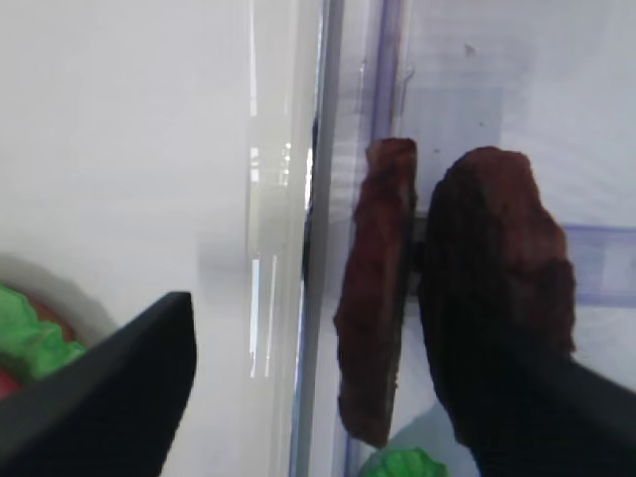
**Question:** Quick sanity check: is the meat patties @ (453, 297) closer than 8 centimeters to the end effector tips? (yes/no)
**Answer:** yes

